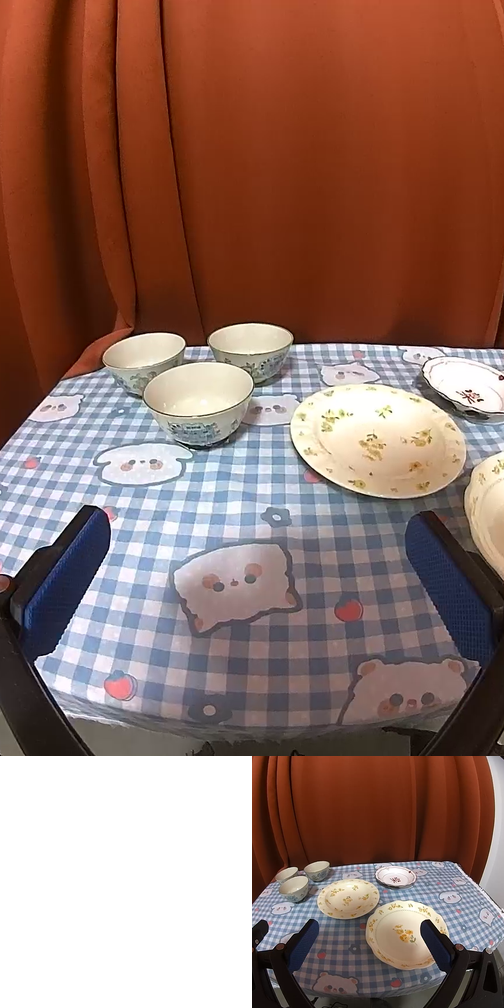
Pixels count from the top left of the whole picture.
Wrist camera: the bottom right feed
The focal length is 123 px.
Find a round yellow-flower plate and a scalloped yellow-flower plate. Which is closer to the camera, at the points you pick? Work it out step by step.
Round yellow-flower plate: at (348, 897), depth ~ 42.8 cm
Scalloped yellow-flower plate: at (405, 931), depth ~ 30.0 cm
Compare the depths: 30.0 < 42.8
Closer: scalloped yellow-flower plate
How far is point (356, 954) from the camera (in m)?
0.257
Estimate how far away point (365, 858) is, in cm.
65.6
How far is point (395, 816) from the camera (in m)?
0.520
